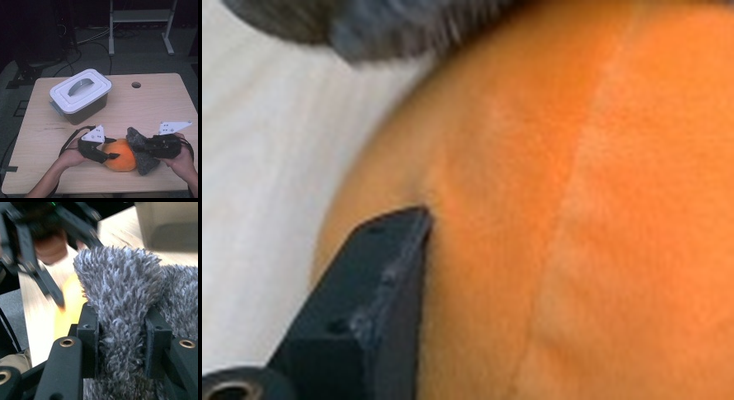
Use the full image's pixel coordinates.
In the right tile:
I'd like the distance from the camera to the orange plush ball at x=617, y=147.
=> 9.1 cm.
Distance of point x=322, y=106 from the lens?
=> 27.8 cm.
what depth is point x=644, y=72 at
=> 10.8 cm.
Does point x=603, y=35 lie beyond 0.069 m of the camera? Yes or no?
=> Yes.
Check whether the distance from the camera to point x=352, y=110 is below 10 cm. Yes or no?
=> No.
